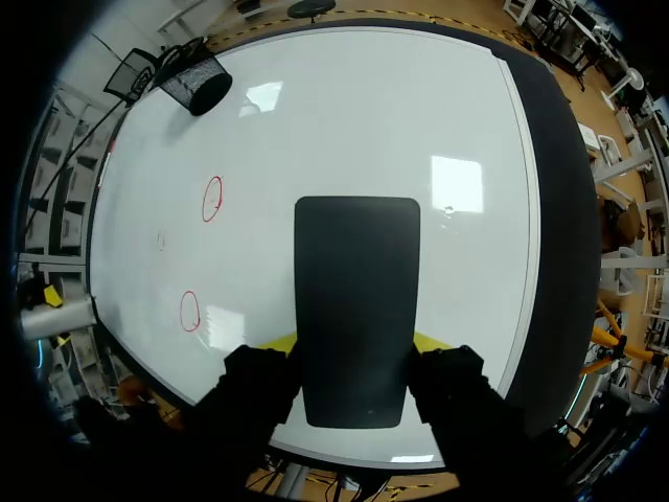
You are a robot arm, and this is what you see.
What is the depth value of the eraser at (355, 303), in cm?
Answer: 8 cm
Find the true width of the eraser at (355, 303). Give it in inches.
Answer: 2 in
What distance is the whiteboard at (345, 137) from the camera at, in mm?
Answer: 189 mm
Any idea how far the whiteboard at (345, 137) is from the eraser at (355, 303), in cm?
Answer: 17 cm
